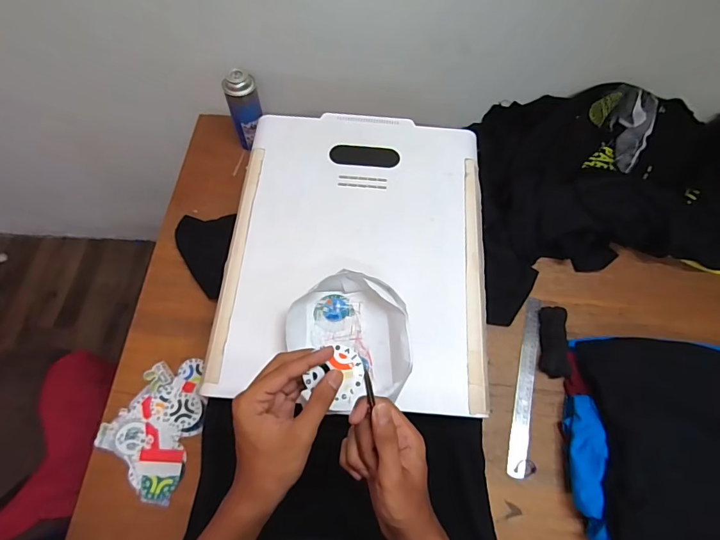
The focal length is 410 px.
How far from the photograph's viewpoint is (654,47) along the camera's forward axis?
0.911m

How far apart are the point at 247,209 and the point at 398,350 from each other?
13.26 inches

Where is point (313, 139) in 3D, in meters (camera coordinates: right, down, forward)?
(-0.083, -0.232, 0.731)

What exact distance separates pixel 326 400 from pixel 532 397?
501mm

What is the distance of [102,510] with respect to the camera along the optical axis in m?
0.633

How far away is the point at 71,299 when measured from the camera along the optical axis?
157.2 cm

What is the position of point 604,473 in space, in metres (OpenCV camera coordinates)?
(0.375, 0.313, 0.629)

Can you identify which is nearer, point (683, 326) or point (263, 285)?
point (263, 285)

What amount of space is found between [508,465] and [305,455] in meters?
0.469

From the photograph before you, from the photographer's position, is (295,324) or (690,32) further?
(690,32)

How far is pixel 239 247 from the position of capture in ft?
2.121

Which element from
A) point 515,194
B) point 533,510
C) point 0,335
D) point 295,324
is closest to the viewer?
point 295,324

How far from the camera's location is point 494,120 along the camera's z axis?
934mm

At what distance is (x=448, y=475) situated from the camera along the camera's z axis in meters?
0.626

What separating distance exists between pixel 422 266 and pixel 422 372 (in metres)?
0.162

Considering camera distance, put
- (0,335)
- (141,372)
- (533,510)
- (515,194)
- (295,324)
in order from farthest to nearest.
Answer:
(0,335)
(515,194)
(141,372)
(533,510)
(295,324)

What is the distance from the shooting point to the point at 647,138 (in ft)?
2.622

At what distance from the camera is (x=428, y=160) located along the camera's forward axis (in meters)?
0.718

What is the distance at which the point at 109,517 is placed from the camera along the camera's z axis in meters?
0.633

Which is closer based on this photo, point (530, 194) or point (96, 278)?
point (530, 194)

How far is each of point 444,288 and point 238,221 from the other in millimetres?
347

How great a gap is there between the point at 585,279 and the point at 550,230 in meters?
0.133

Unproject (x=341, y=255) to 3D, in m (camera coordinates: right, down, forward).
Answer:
(-0.030, -0.023, 0.655)
